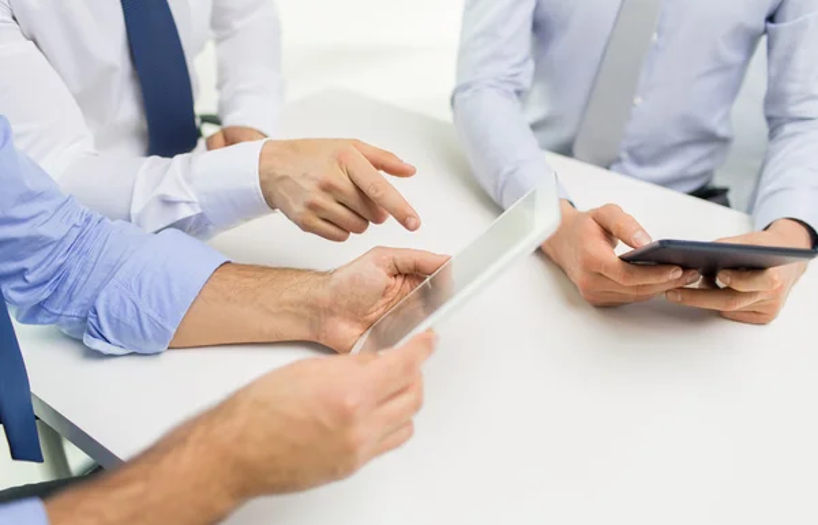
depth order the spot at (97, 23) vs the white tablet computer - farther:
spot at (97, 23)
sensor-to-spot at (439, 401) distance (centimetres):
104
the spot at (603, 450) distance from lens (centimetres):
99
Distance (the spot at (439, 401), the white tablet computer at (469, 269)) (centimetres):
15
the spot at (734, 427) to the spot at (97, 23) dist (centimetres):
85
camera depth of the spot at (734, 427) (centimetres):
102
